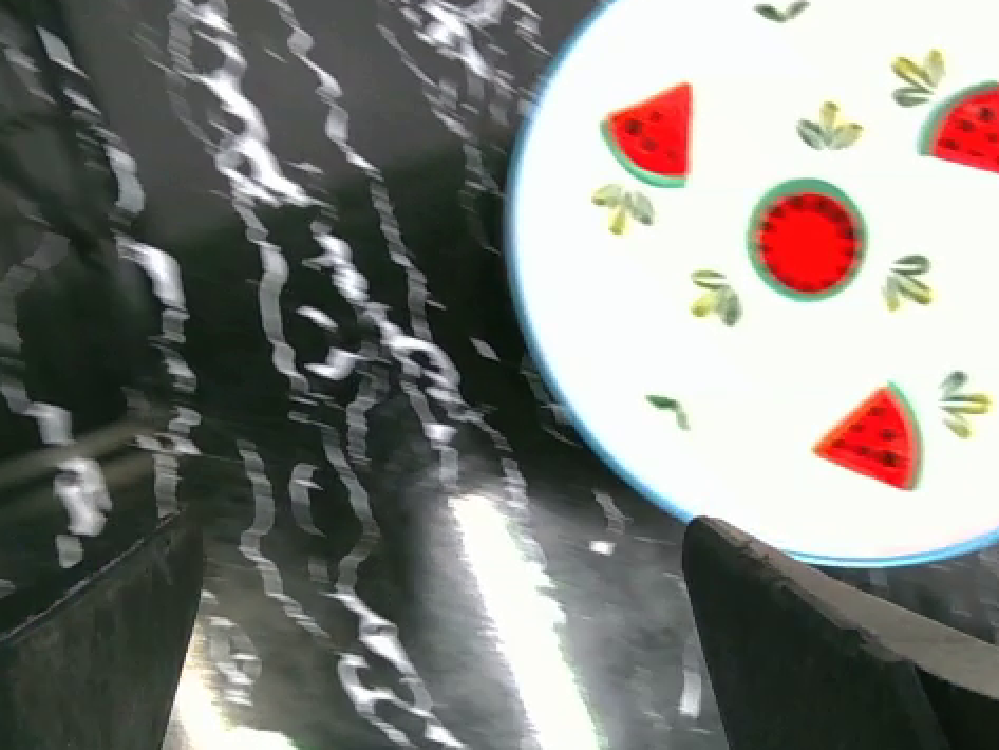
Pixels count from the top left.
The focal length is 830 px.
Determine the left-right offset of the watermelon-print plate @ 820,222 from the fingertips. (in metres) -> right by 0.120 m
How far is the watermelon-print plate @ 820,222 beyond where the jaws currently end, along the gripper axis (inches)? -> 5.8 in
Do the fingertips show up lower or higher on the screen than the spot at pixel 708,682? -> higher
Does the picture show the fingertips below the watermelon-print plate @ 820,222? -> yes
